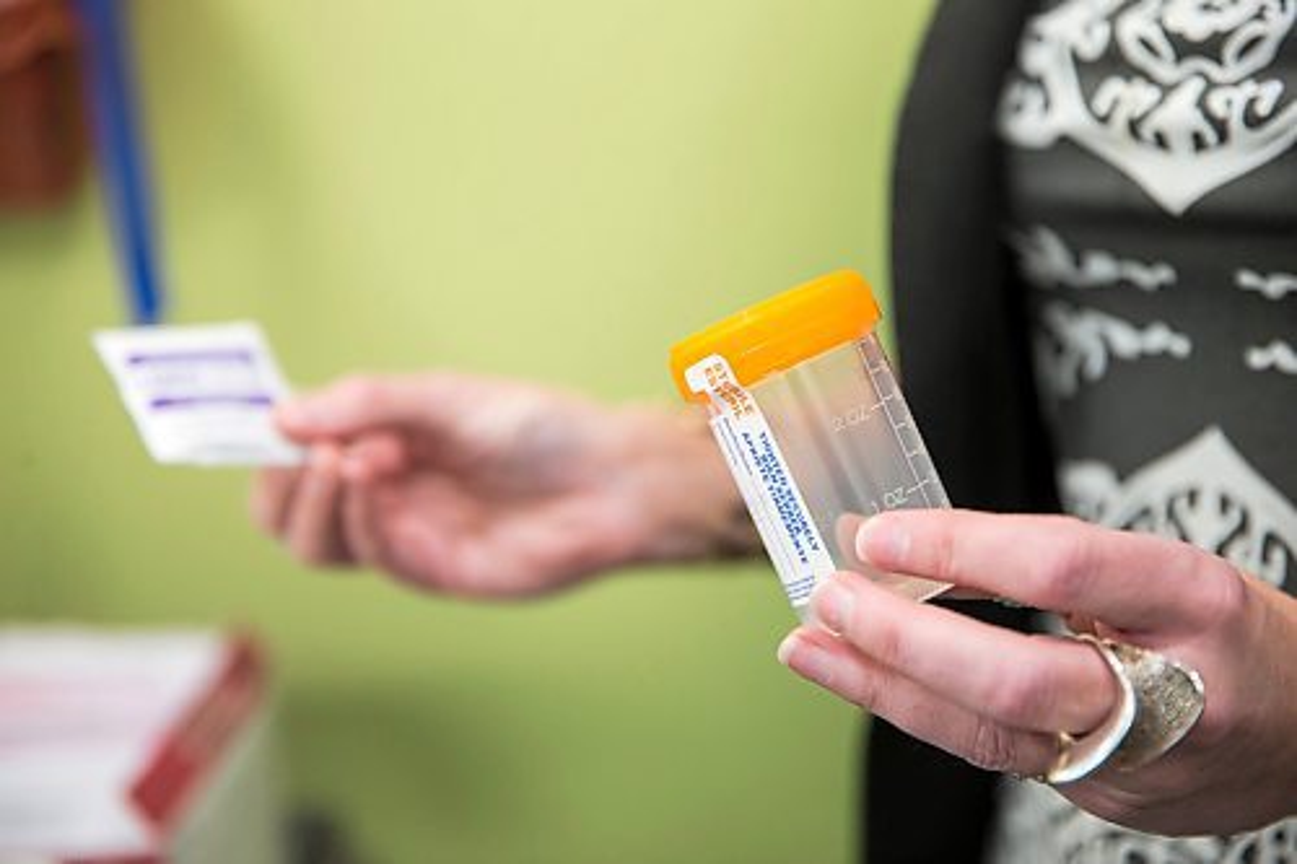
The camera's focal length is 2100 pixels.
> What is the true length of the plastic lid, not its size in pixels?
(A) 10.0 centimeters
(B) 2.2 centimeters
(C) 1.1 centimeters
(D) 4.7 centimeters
(D) 4.7 centimeters
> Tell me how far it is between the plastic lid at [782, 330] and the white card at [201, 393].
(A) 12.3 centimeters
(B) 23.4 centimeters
(B) 23.4 centimeters
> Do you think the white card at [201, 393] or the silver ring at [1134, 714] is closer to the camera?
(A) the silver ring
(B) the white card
(A) the silver ring
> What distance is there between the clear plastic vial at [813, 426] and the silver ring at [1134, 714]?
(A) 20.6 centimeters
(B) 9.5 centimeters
(B) 9.5 centimeters
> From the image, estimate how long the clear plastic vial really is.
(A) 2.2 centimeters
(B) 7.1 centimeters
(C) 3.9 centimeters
(B) 7.1 centimeters
